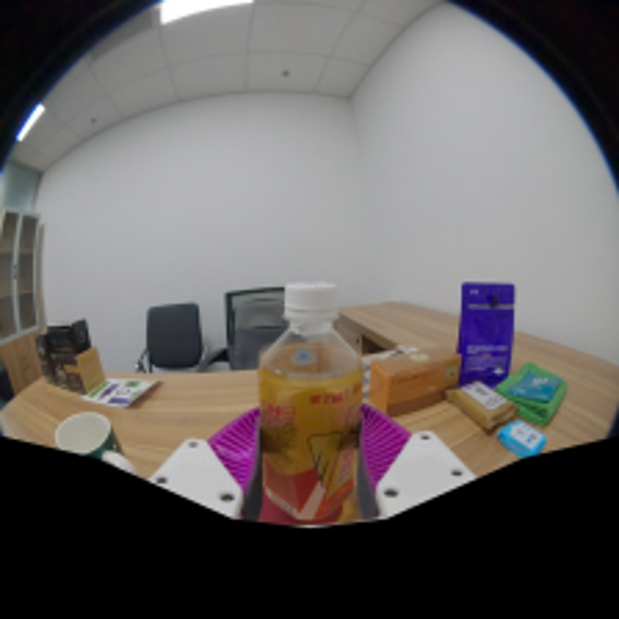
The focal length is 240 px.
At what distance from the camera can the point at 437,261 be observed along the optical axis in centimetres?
110.3

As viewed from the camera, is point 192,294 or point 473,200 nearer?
point 473,200

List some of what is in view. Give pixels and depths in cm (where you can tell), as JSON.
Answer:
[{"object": "purple box", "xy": [487, 330], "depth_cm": 35.8}, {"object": "green cup", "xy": [84, 435]}, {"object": "smooth pale wooden table", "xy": [167, 402], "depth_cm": 39.4}]

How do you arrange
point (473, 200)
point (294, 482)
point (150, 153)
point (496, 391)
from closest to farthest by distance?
1. point (294, 482)
2. point (496, 391)
3. point (473, 200)
4. point (150, 153)

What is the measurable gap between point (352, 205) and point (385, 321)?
1.040m

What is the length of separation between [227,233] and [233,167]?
493 mm

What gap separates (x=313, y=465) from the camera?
0.337 feet

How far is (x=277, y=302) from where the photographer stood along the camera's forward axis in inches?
48.56

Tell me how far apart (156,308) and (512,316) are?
166.8cm

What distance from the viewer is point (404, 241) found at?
1347 mm

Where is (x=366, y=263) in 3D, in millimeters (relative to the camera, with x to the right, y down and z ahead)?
(404, -325, 1723)

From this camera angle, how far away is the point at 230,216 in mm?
1458

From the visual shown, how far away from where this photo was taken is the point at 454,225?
3.087ft

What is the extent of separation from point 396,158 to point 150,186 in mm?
1688

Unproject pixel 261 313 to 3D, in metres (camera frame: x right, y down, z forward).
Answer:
(-0.247, 0.027, 1.179)

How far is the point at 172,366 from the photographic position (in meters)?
1.272

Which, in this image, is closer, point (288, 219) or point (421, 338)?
point (421, 338)

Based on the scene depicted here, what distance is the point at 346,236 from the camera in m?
1.663
